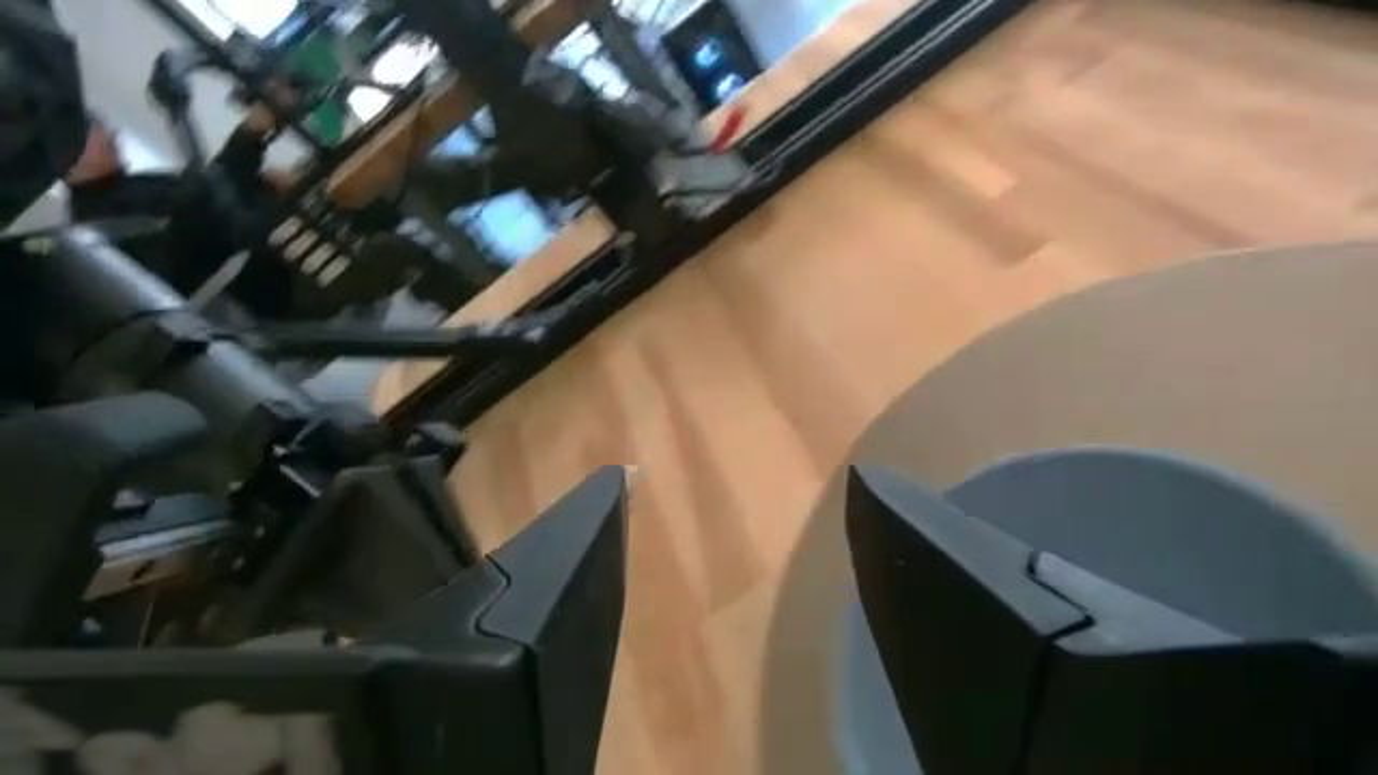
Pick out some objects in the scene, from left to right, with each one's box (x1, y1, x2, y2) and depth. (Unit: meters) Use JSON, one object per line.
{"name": "black metal rail", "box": [388, 0, 1031, 426], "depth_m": 0.518}
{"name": "beige round plate", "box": [762, 245, 1378, 775], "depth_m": 0.281}

